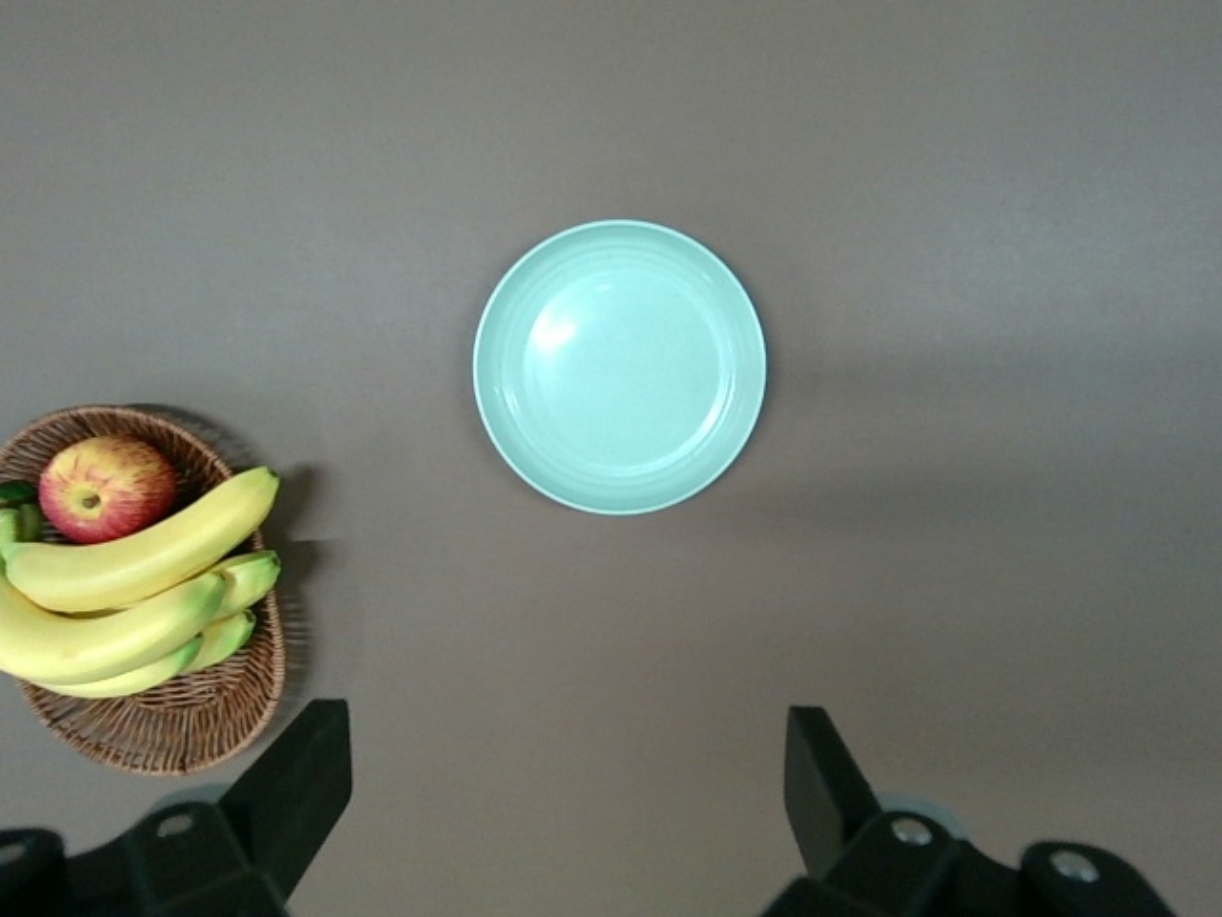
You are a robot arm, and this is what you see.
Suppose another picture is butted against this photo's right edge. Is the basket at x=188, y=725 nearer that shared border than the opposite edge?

No.

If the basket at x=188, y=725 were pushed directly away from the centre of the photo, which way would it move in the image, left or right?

Left.

